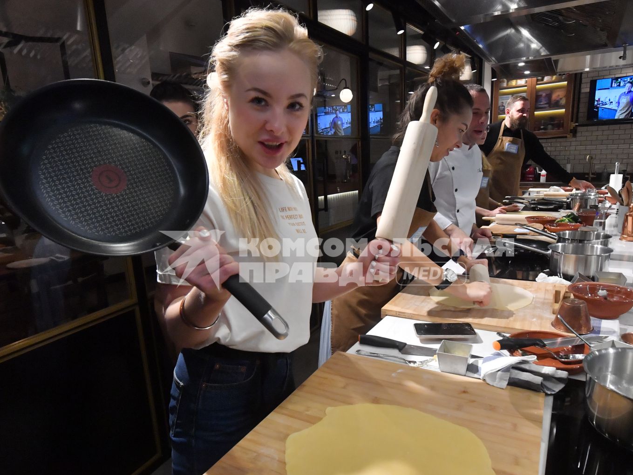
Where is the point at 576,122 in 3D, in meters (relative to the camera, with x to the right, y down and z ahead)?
(3.96, -1.74, 6.40)

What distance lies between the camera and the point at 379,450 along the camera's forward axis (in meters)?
0.68

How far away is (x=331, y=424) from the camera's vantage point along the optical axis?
749 millimetres

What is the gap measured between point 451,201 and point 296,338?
66.3 inches

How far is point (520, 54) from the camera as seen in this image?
354cm

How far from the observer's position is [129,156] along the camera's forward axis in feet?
2.57

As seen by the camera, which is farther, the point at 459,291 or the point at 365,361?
the point at 459,291

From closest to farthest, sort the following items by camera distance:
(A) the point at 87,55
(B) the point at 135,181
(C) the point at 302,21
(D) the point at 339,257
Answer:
(B) the point at 135,181, (A) the point at 87,55, (C) the point at 302,21, (D) the point at 339,257

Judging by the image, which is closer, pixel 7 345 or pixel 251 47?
pixel 251 47

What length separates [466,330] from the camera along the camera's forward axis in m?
1.09

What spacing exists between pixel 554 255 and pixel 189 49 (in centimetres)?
198

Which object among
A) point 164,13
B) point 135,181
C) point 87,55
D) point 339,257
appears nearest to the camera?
point 135,181

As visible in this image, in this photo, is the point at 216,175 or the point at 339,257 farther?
the point at 339,257

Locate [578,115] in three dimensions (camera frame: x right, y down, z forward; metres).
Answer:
(3.99, -1.84, 6.40)

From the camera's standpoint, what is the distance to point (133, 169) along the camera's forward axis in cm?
78

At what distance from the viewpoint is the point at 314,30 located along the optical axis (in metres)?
2.95

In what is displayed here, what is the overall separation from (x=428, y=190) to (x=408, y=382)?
900 mm

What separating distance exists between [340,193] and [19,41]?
8.37 feet

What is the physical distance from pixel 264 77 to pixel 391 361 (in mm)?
666

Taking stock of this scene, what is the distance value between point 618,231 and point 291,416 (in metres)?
2.63

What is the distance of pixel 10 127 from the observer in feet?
2.29

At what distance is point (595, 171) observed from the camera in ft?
21.1

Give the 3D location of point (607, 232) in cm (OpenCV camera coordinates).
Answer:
(159, -2, 226)
